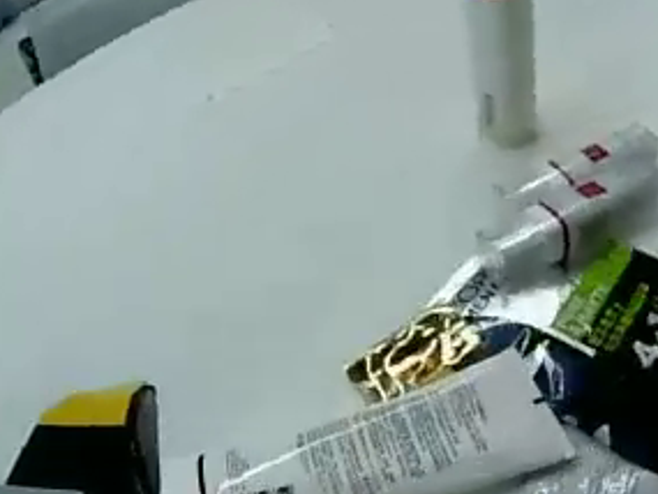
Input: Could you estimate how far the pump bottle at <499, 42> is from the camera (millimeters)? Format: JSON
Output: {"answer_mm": 280}
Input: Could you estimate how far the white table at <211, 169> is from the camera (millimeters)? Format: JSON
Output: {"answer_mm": 417}
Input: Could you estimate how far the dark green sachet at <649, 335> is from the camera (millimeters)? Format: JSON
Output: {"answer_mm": 200}
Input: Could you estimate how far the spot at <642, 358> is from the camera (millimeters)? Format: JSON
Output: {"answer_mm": 192}
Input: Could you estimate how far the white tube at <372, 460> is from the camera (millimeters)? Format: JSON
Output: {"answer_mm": 185}
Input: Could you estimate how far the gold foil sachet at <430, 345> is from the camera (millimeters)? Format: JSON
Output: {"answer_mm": 232}
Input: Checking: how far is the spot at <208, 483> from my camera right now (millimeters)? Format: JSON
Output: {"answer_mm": 189}
